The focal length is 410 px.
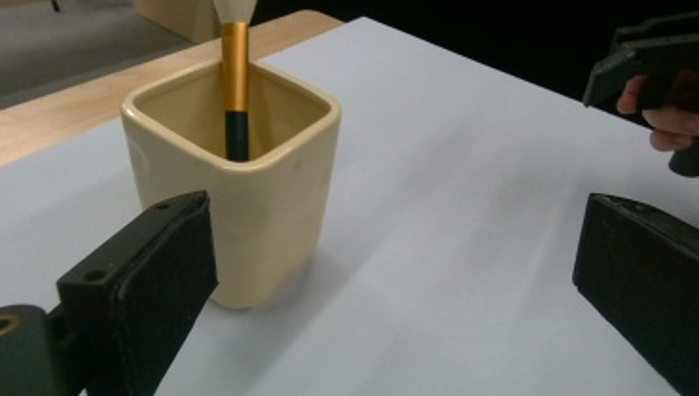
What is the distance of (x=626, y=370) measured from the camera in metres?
0.254

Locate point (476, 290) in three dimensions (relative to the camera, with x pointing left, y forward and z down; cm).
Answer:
(-8.8, 28.1, 6.4)

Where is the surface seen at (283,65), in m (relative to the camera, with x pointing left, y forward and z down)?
(0.076, 0.479, -0.153)

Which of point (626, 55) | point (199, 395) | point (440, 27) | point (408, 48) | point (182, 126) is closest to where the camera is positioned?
point (199, 395)

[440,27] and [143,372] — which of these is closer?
[143,372]

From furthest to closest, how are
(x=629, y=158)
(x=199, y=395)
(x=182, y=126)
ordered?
1. (x=629, y=158)
2. (x=182, y=126)
3. (x=199, y=395)

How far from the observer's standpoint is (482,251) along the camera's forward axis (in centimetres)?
31.1

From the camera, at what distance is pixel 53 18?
190.9 cm

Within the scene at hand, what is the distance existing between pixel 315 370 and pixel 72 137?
10.54 inches

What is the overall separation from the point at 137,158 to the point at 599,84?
25.9cm

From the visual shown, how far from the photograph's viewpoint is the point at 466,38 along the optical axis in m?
1.022

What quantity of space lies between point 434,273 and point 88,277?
0.248 metres

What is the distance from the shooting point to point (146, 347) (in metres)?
0.070

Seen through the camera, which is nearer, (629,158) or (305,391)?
(305,391)

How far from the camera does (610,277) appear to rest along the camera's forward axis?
0.074 meters

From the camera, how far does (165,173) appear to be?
0.604 ft

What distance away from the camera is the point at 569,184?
393 mm

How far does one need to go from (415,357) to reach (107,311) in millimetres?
206

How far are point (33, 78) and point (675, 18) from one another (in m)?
1.913

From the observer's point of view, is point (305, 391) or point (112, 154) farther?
point (112, 154)

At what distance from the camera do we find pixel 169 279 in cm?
7.7

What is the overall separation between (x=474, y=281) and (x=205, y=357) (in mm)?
181

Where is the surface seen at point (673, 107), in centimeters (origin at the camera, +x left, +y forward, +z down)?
(-23.1, 29.0, -6.5)
